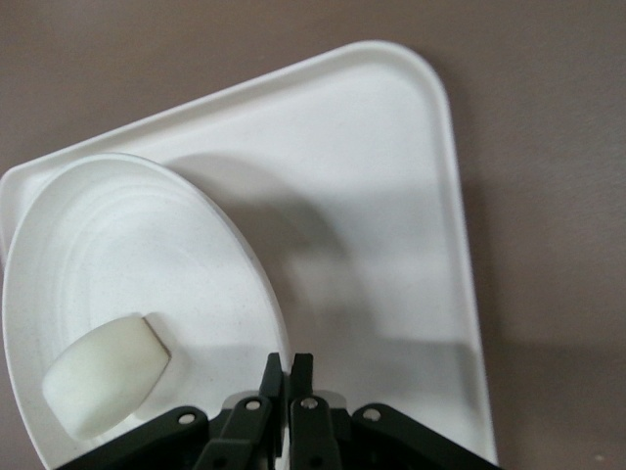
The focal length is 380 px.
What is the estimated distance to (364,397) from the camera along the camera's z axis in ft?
0.566

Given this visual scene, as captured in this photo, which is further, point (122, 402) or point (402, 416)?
point (122, 402)

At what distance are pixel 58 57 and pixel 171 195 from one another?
0.492 feet

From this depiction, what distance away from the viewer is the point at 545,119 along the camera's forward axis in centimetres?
13.8

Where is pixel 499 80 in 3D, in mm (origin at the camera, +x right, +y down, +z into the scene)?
(70, -59, 143)

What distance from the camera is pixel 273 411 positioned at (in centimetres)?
11.8

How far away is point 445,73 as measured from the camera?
0.150 m

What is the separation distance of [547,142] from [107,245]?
0.719 feet

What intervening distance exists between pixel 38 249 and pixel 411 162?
0.684ft

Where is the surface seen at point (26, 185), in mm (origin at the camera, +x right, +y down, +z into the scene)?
(-211, -37, 274)

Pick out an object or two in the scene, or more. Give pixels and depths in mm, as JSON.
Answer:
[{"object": "tray", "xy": [391, 196], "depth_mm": 159}, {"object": "plate", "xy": [118, 246], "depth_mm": 209}, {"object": "bun", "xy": [103, 374], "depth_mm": 181}]

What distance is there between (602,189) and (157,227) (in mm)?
195

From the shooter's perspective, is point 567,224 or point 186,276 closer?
point 567,224

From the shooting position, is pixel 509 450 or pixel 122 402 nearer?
pixel 509 450

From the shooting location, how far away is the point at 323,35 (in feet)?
0.559

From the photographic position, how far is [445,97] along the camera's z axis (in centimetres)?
15.0

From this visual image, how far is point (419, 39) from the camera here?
0.502 feet

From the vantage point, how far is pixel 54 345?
22.6cm
